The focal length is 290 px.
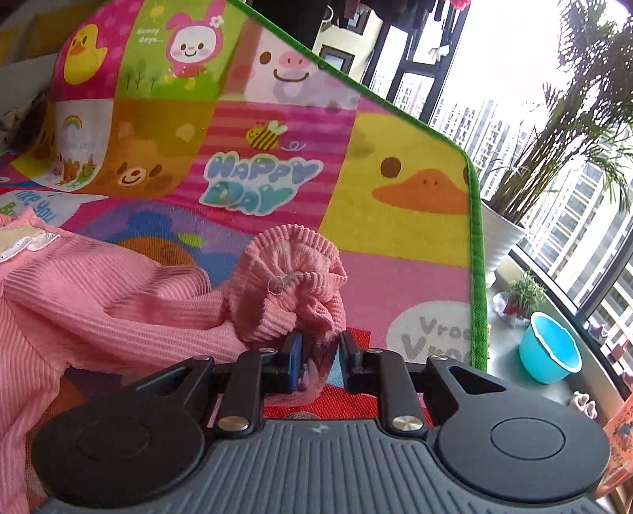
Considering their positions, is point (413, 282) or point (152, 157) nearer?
point (413, 282)

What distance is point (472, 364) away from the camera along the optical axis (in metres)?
0.162

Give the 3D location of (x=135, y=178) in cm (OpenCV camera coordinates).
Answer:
(-26.4, -12.8, 34.7)

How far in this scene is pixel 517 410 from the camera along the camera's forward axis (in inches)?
2.06

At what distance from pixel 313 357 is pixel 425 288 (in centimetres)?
11.7

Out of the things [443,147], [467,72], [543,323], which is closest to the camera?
[443,147]

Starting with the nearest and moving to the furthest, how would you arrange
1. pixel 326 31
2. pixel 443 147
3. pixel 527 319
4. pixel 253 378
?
1. pixel 253 378
2. pixel 443 147
3. pixel 527 319
4. pixel 326 31

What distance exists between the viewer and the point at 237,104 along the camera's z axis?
351 mm

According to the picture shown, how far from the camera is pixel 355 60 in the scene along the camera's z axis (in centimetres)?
291.6

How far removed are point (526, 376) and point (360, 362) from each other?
54.54 inches

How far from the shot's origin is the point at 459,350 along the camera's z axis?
17.0cm

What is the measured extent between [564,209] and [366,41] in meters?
2.938

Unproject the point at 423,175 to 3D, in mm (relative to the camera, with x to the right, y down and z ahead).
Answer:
(106, -96, 282)

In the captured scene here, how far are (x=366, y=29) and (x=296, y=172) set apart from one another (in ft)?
11.997

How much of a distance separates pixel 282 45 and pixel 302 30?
2.168 ft

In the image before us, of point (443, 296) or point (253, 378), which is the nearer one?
point (253, 378)

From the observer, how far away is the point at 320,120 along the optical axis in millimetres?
336

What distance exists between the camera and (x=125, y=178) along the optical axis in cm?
34.8

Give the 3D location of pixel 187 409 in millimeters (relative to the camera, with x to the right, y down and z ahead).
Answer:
(-33, 35, 61)

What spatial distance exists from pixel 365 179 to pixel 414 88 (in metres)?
2.832

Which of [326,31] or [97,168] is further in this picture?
[326,31]

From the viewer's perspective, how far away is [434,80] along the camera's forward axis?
209.1 cm

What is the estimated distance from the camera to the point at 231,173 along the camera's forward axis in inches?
13.06
